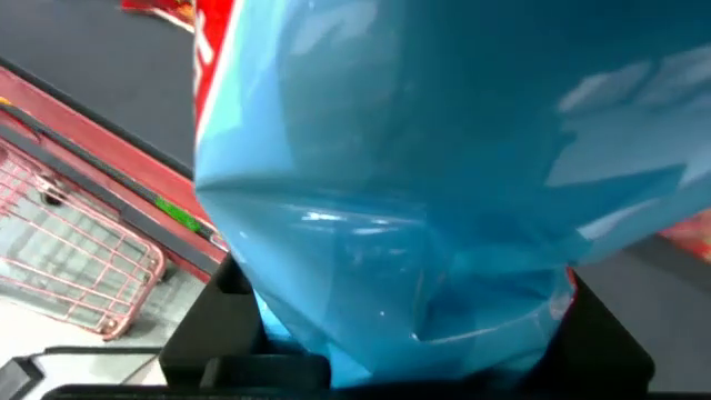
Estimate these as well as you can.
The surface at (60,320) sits 111.9 cm from the camera.
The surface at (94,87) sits 39.0 cm from the camera.
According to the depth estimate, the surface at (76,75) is 39.8 cm from the camera.
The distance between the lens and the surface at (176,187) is 34.1 cm.
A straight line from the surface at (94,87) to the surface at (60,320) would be 108.2 cm long.
